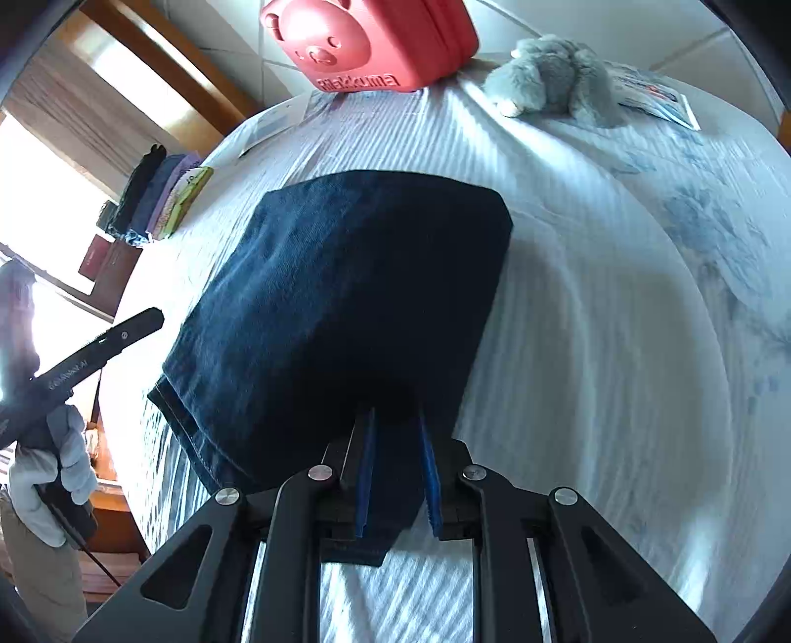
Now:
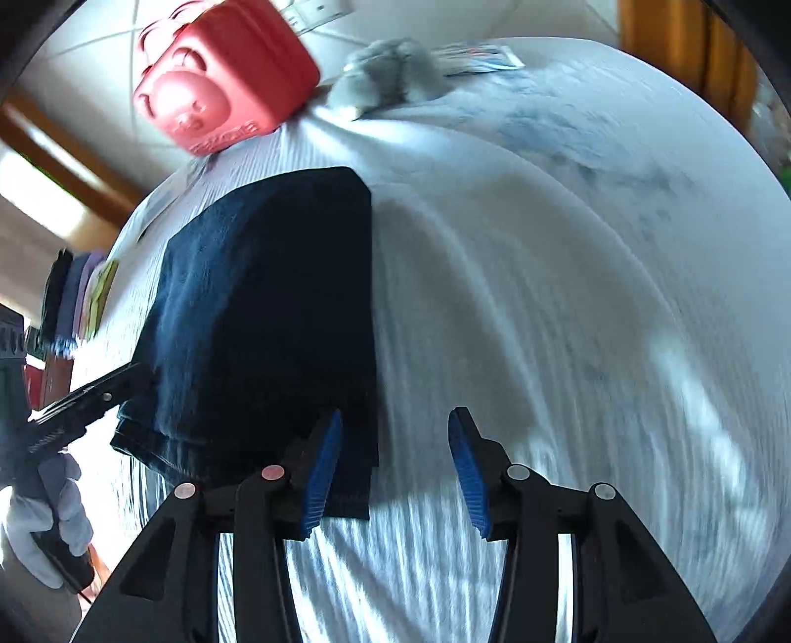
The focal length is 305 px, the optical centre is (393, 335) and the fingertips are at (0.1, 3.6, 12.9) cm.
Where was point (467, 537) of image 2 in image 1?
[460, 606]
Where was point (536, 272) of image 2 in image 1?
[645, 401]
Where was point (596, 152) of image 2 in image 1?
[747, 278]
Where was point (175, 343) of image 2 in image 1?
[236, 333]
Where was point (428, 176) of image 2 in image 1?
[579, 228]
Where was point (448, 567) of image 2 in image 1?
[430, 621]
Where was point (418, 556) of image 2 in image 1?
[411, 602]
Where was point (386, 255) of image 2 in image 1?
[509, 306]
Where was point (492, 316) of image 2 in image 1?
[586, 432]
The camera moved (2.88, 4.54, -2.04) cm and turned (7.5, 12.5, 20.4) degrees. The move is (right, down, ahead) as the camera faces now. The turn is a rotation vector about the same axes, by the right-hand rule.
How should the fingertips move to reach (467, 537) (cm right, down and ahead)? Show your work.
Same point in image 1: (460, 606)
Lens distortion: too large to triangulate
Depth ≈ 13.0 cm
Right of the camera ≈ 3.9 cm
Down from the camera ≈ 10.6 cm
From the fingertips = (right, down, depth) - fingertips = (3.9, 10.6, 13.0) - (0.1, 3.6, 12.9) = (3.8, 7.0, 0.1) cm
Between the fingers? no
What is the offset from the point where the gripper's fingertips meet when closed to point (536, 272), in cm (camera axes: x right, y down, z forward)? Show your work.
Same point in image 1: (645, 401)
Lens distortion: noticeable, but triangulation still works here
With the camera's turn undone = (645, 401) rotated by (-7.5, -12.5, -20.4) degrees = (565, 360)
Disparity in y = 360 - 272 = 88 px
Pixels from centre = 360 - 335 = 25 px
Depth = (focal length · move down - pixels from centre · move ahead) / disparity = (305 · 4.54 - 25 · (-2.04)) / 88 = (1384.7 - (-51)) / 88 = 1435.7 / 88 = 16.3 cm
Right of the camera ≈ 8.5 cm
Down from the camera ≈ -3.7 cm
From the fingertips = (right, down, depth) - fingertips = (8.5, -3.7, 16.3) - (0.1, 3.6, 12.9) = (8.4, -7.3, 3.4) cm
Between the fingers? no
